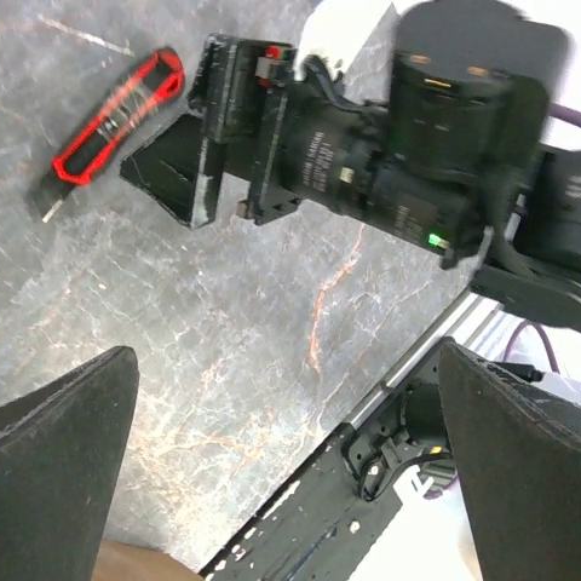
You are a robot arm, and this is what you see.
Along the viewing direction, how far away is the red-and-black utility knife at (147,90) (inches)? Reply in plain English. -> That's 15.6 in.
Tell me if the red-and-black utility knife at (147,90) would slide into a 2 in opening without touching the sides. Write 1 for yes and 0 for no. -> 1
